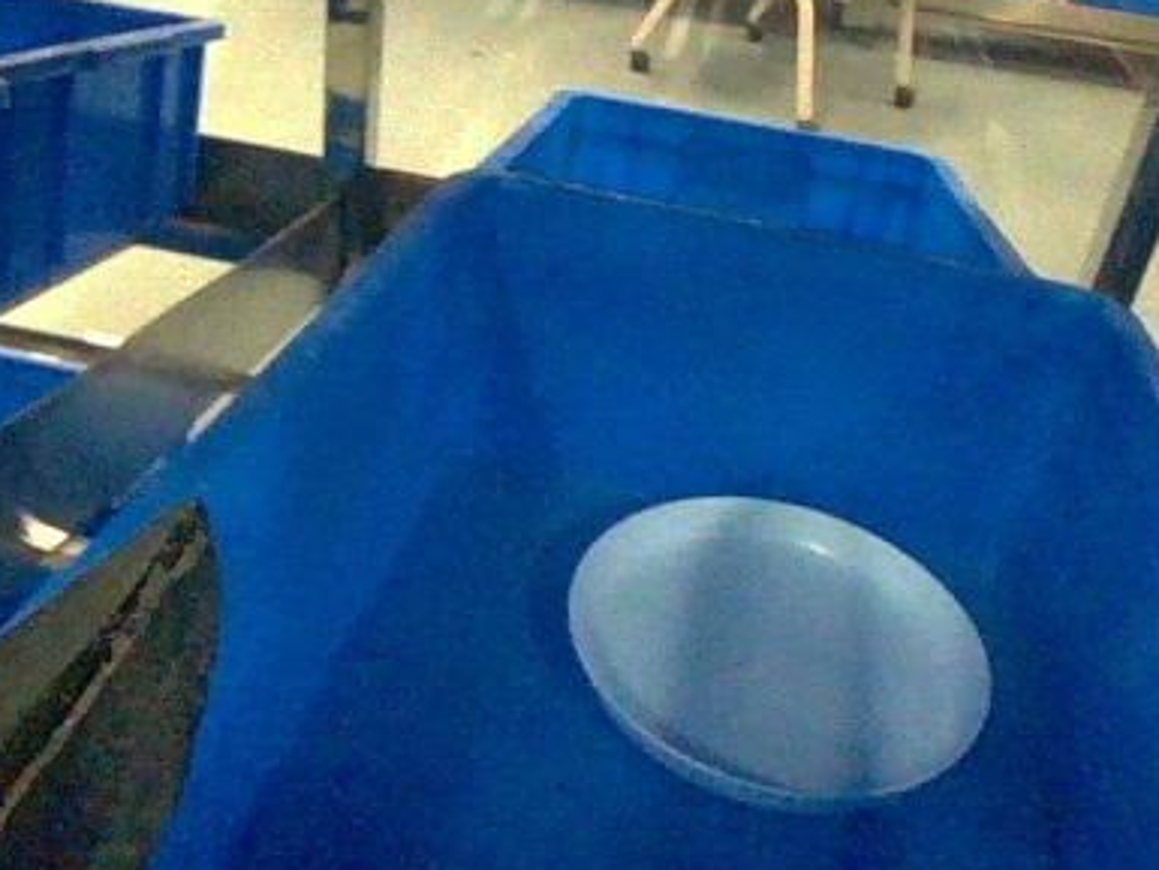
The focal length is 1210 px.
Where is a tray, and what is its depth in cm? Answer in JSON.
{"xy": [781, 654], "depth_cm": 54.5}
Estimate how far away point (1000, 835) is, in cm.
47.0
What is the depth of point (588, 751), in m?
0.481
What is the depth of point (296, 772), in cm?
44.8
